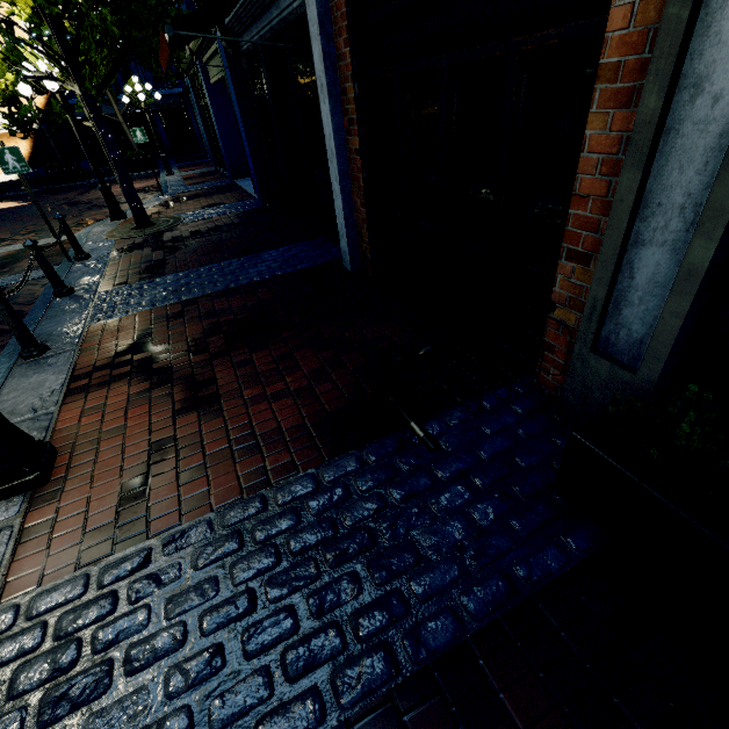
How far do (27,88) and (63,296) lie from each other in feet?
21.0

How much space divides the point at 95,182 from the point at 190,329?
1995 centimetres

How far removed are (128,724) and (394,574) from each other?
1.29m

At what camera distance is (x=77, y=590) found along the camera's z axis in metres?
2.08

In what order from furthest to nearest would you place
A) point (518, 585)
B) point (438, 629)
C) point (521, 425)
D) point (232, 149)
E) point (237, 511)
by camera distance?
point (232, 149) > point (521, 425) > point (237, 511) > point (518, 585) > point (438, 629)

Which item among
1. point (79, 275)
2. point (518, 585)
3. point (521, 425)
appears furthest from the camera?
point (79, 275)

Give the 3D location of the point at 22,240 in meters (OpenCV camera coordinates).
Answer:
(-9.17, -3.32, 9.98)

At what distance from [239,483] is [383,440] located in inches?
41.3

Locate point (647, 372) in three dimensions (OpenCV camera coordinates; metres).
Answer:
(1.56, 0.04, 2.05)

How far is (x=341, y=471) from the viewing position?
2537 millimetres

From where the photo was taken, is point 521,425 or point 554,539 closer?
point 554,539

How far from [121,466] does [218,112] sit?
534 inches

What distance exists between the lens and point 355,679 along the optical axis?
1.63 meters

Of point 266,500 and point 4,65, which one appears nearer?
point 266,500

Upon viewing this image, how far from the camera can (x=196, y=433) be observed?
303 centimetres

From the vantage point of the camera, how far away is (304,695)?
1.61 metres

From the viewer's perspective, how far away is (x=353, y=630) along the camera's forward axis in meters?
1.78

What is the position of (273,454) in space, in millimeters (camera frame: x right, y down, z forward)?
(-673, 664, 2755)

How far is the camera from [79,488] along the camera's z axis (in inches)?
106

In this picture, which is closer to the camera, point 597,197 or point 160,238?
point 597,197

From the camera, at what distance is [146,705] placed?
5.37 feet

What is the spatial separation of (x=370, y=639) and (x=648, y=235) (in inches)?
94.4

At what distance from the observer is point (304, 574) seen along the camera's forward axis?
2.02m
